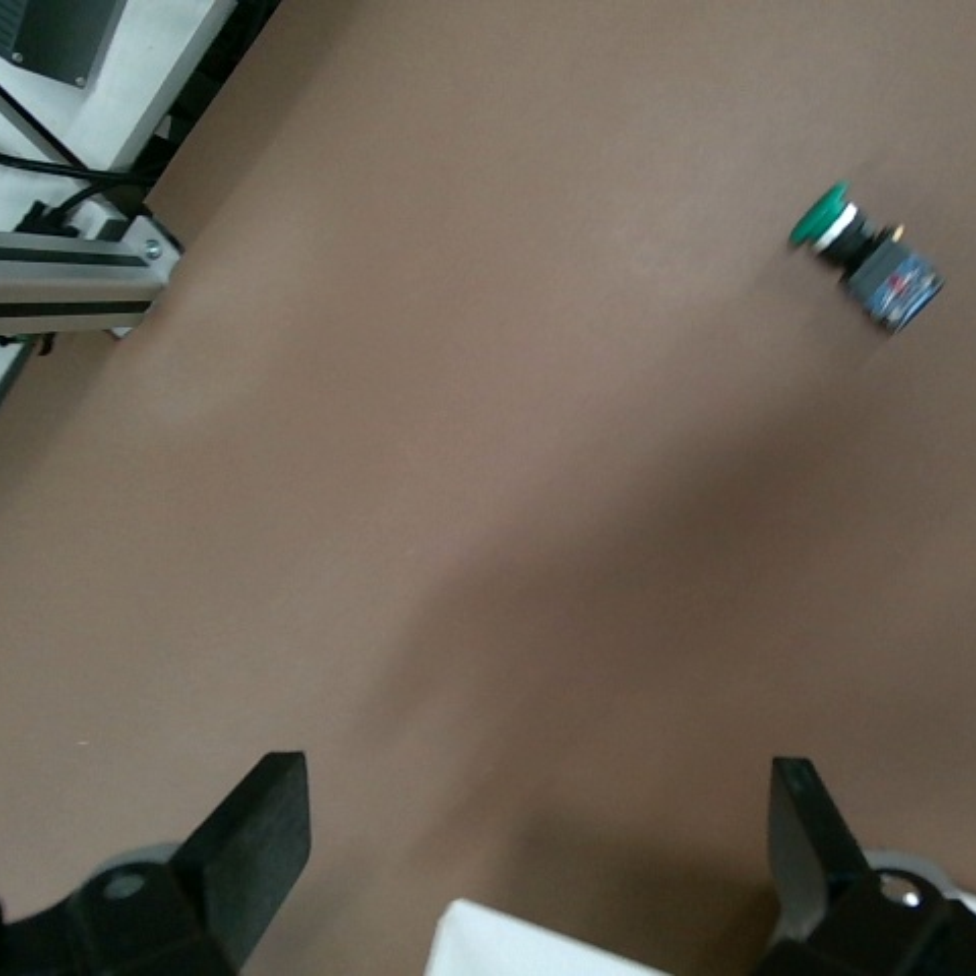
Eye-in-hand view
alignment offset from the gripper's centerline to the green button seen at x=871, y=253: 15.7 centimeters right, 15.5 centimeters up
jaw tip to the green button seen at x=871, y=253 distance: 34.7 centimeters
